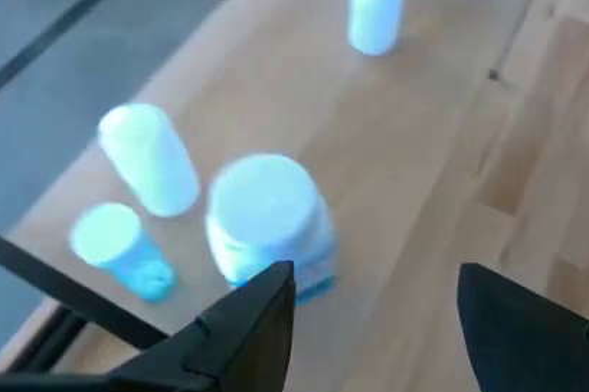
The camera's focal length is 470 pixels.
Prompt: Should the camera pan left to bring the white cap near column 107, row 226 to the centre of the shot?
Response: yes

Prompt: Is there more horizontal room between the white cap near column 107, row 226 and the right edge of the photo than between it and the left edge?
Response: yes

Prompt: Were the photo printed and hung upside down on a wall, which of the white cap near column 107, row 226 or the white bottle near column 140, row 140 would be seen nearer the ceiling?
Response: the white cap

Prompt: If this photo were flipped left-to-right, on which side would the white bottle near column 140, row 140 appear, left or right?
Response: right

